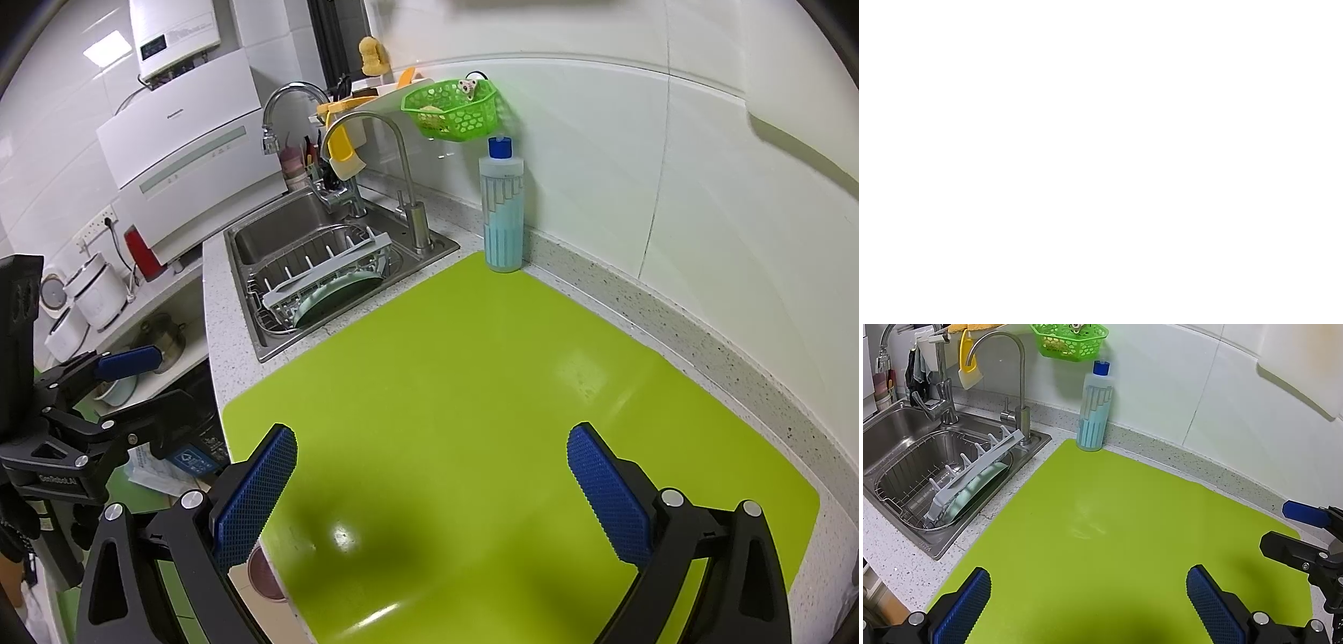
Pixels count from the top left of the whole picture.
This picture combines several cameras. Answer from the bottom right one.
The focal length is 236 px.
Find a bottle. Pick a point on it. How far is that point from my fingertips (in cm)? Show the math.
Where the fingertips would meet: pixel (1086, 564), depth ≈ 13.1 cm
Bottle: pixel (1095, 408), depth ≈ 46.7 cm
Forward = object depth − fingertip depth = 46.7 − 13.1 = 33.6 cm
Right of the fingertips ≈ 2.0 cm
Down from the fingertips ≈ -23.2 cm
Straight-line distance = √(forward² + right² + down²) = √(33.6² + 2.0² + (-23.2)²) = 40.9 cm
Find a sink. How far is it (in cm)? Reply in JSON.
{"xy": [896, 439], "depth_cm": 69.9}
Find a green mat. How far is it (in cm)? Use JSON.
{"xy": [1125, 523], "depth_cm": 41.3}
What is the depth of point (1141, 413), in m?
0.502
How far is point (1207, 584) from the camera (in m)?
0.089
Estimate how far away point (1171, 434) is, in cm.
50.5
